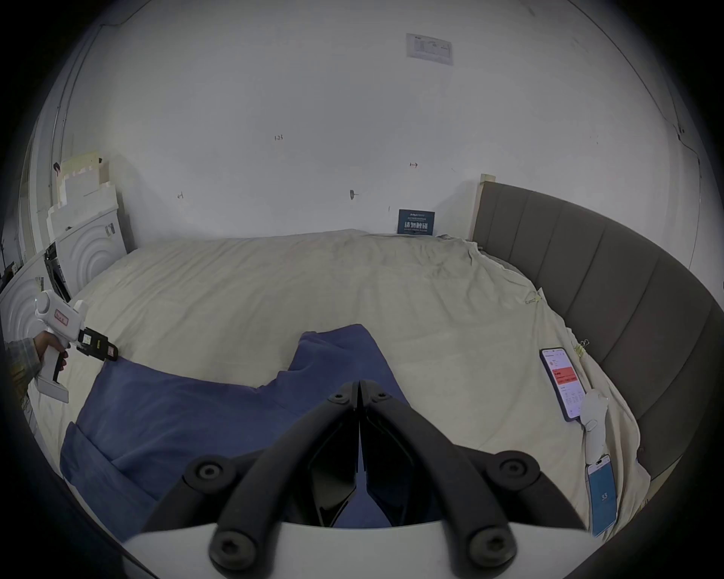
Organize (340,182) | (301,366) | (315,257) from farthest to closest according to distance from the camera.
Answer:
(340,182)
(315,257)
(301,366)

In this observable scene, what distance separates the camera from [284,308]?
45.0 centimetres

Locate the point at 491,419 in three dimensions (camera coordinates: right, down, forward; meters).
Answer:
(0.188, 0.188, 0.238)

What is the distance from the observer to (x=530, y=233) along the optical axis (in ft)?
1.67

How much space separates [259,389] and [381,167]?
0.93 m

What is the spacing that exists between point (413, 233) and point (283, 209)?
0.64m

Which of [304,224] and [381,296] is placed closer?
[381,296]

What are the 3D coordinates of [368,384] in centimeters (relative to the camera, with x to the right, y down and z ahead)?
(0.3, 4.7, 9.9)

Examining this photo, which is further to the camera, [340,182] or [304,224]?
[304,224]

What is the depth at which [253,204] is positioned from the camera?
0.91 meters

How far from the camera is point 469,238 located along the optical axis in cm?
97.3

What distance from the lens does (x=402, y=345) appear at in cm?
36.8

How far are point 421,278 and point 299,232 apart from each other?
674 millimetres

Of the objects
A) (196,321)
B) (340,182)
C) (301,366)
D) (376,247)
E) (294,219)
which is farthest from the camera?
(294,219)

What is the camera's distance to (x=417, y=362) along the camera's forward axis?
1.103ft

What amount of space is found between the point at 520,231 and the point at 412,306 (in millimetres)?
473

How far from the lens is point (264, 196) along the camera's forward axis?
894mm

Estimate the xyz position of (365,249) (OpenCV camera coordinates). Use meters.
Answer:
(0.010, -0.144, 0.751)

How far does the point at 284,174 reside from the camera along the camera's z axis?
0.85m

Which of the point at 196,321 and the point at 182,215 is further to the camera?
the point at 182,215

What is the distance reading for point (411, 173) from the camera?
2.823 ft

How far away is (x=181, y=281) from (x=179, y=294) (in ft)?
0.31

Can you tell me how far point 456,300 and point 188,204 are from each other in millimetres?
1354
